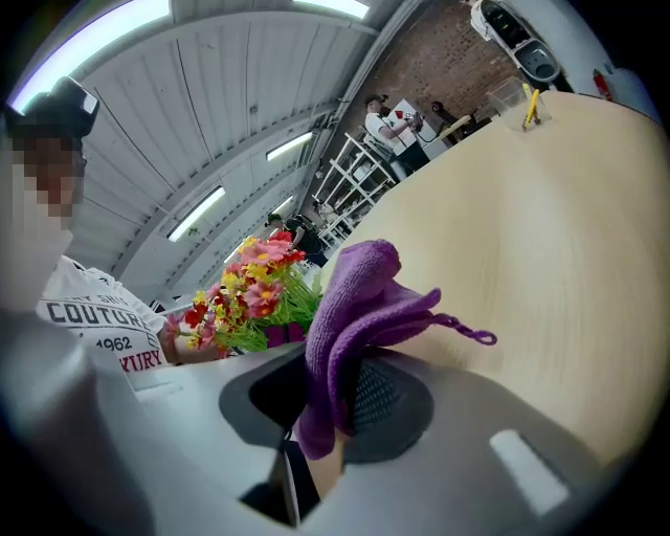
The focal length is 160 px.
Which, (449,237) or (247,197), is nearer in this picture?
(449,237)

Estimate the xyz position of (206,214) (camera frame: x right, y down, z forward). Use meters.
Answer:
(-2.722, -1.103, 2.850)

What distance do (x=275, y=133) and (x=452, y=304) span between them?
3554 millimetres

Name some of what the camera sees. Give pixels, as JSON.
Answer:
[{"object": "flowers", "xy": [250, 292]}, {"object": "light wooden table", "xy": [525, 220]}, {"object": "cloth", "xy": [356, 314]}]

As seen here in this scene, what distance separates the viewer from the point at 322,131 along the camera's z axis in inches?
132.89

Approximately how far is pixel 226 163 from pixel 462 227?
3101 millimetres

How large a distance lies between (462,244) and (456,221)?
0.230 ft

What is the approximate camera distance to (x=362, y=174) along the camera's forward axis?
3773mm

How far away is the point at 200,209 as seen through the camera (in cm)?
207.7

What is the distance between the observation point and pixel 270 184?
4179mm

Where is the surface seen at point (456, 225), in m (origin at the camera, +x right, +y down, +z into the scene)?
(0.208, -0.065, 0.219)

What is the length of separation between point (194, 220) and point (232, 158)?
121.2cm

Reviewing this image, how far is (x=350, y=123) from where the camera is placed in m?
3.228

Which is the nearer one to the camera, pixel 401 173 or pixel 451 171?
pixel 451 171

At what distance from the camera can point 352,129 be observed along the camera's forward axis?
3.345 m

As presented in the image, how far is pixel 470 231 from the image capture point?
18.4 cm

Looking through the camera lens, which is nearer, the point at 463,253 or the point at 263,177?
the point at 463,253

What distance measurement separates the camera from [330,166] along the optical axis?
445.3cm
